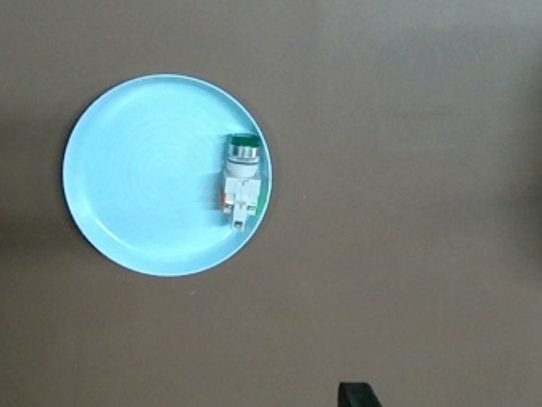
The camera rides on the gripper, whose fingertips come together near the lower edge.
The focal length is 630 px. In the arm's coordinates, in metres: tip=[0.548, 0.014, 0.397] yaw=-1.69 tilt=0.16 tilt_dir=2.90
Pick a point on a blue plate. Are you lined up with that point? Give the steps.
Blue plate: pixel (143, 164)
Going straight down, the gripper lands at: (193, 123)
Offset right in the image ≈ -0.045 m
Offset up in the image ≈ -0.037 m
Image right, in the arm's axes = (cos(yaw), sin(yaw)) = (cos(-1.69), sin(-1.69)) = (-0.119, -0.993)
Image up, in the arm's axes = (-sin(yaw), cos(yaw)) = (0.993, -0.119)
Move = offset right × image right + offset up × image up = -0.045 × (-0.119, -0.993) + (-0.037) × (0.993, -0.119) = (-0.031, 0.049) m
New position = tip + move = (0.548, 0.014) + (-0.031, 0.049) = (0.517, 0.063) m
Distance to move = √((-0.031)² + 0.049²) = 0.058 m
Lined up (within 0.02 m)? 0.058 ≥ 0.02, so no
